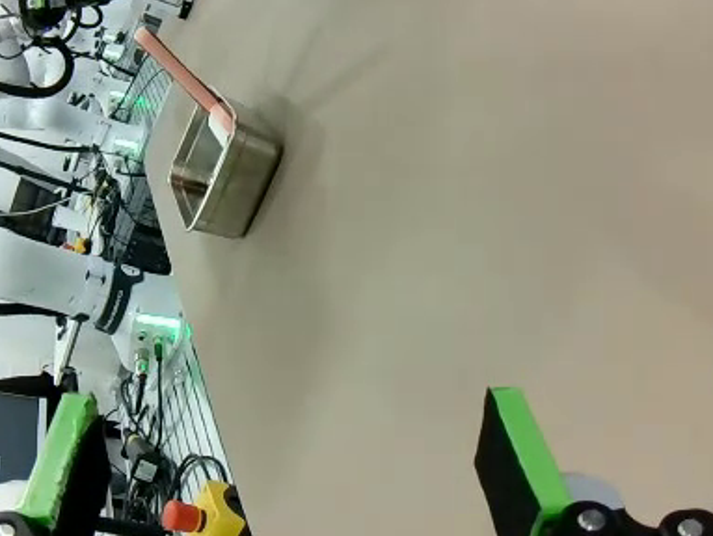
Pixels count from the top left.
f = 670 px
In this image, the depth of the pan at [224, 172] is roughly 60.3 centimeters.
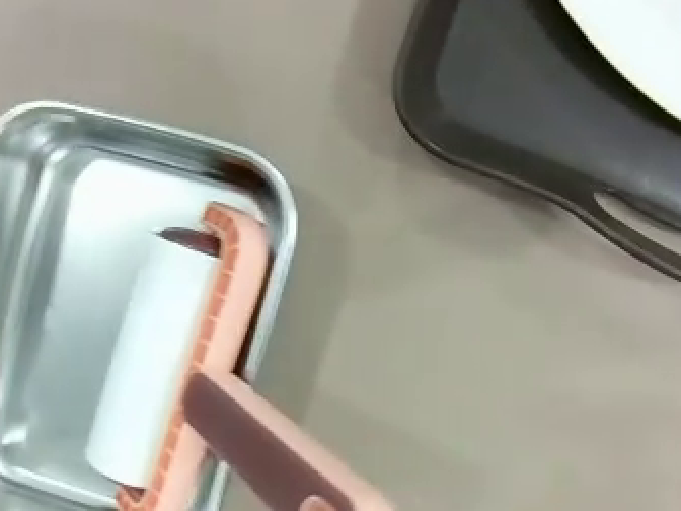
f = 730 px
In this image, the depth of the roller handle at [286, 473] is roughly 20.2 centimeters.
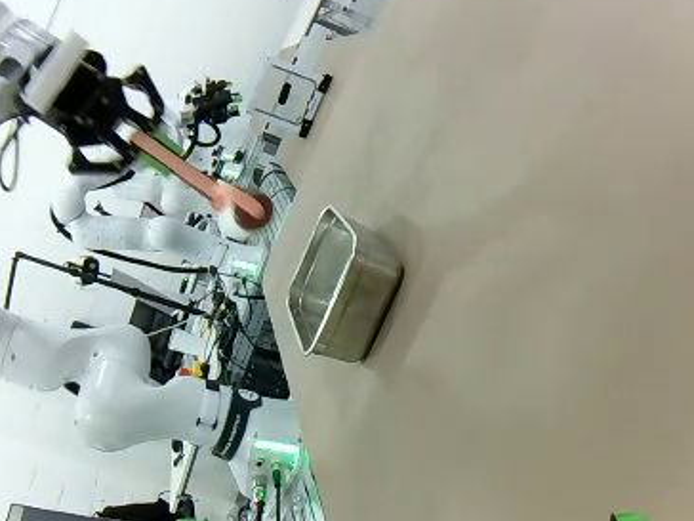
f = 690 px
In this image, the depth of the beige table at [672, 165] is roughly 34.9 centimeters.
